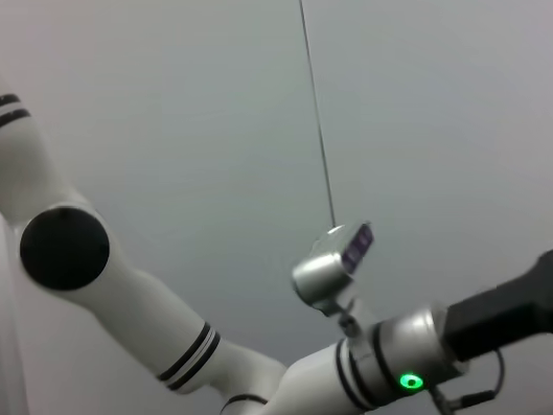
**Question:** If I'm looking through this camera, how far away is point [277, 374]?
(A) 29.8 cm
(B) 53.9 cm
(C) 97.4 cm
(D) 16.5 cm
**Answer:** B

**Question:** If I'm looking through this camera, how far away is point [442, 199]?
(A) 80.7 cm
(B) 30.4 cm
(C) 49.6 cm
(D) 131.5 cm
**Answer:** A

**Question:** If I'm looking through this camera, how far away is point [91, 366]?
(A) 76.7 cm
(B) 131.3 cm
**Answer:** A

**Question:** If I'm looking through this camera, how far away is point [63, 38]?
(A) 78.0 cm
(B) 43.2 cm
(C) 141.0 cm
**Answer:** A

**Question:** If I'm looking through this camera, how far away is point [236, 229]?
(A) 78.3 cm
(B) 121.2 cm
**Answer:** A

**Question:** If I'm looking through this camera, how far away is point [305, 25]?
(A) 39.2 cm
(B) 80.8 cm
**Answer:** B

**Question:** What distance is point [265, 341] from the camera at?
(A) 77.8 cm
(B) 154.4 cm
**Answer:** A

